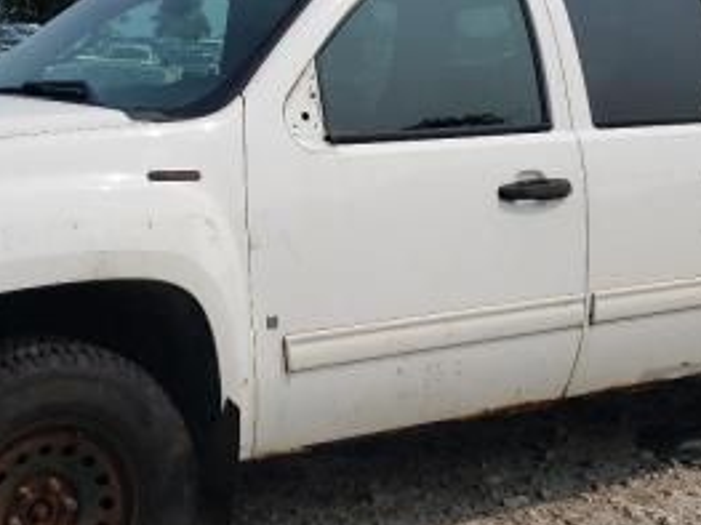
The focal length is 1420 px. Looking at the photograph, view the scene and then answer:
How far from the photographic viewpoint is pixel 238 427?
368 cm

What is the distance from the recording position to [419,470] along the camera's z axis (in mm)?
5179

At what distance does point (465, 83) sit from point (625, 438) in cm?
209

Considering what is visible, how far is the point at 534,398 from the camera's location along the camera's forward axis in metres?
4.36

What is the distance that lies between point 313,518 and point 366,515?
18cm

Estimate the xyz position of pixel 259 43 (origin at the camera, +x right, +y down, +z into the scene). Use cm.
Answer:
(-25, -59, 382)

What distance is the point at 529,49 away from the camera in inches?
171

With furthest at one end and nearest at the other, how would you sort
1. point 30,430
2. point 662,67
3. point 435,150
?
point 662,67 > point 435,150 > point 30,430

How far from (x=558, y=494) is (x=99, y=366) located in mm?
2156

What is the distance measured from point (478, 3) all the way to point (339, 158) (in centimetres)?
81

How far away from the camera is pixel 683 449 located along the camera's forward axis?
5.57 metres

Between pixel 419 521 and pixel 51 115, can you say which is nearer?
pixel 51 115

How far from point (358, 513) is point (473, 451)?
0.83 meters

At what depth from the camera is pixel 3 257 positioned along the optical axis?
3191mm

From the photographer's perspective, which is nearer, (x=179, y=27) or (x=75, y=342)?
(x=75, y=342)

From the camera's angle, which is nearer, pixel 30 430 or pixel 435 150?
pixel 30 430

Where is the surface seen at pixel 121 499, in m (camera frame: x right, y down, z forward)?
(-0.57, 0.59, 3.49)

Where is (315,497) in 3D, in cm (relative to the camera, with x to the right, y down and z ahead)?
(-12, 80, 489)

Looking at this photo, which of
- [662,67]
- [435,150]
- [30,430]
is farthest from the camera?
[662,67]

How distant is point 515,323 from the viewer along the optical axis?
13.7 feet

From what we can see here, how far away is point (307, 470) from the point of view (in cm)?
516

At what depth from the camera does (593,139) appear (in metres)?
4.37

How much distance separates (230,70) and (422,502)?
5.90ft
